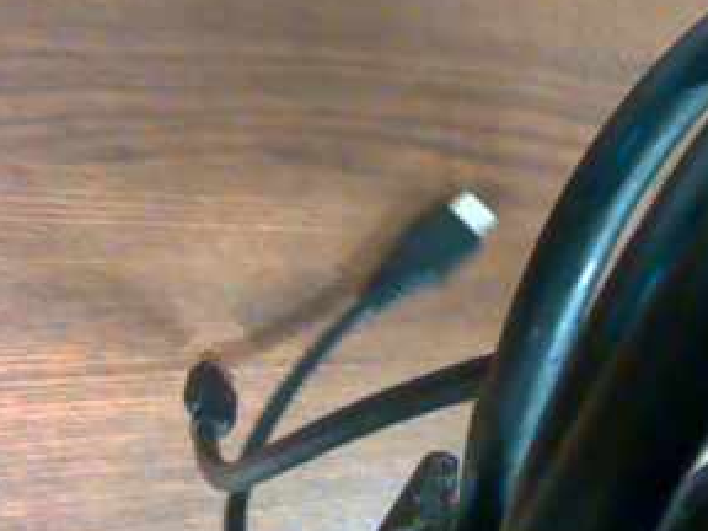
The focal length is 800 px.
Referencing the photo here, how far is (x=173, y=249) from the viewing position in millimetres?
256

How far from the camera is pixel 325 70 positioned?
26.7 centimetres

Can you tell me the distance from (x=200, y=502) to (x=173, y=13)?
0.150 m

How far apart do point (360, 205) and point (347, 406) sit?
0.066m

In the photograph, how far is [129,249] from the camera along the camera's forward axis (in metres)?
0.253

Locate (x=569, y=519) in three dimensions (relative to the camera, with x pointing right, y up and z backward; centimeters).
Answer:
(1.7, -2.0, -6.2)

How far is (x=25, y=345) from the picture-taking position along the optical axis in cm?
24.7

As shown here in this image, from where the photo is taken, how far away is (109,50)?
0.816 feet

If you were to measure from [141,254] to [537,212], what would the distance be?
136 mm

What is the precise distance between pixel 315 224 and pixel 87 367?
7.9cm

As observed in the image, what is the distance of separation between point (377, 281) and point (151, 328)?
0.236ft

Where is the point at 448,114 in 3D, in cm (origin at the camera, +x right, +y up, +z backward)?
(3.4, 5.4, -28.0)

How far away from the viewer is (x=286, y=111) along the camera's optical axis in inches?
10.39

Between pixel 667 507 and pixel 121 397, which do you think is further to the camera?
pixel 121 397

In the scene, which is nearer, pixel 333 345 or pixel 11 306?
pixel 11 306

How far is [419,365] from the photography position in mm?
280

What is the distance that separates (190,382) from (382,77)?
116 millimetres

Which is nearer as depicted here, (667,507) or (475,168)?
(667,507)

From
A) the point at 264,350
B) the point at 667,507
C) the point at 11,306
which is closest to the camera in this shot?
the point at 667,507

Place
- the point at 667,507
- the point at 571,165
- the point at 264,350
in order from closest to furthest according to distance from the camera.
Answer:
the point at 667,507 → the point at 264,350 → the point at 571,165

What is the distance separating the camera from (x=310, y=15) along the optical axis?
0.869ft

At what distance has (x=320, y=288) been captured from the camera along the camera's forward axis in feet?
0.885

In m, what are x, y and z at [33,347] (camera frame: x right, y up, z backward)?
(-0.089, -0.023, -0.247)
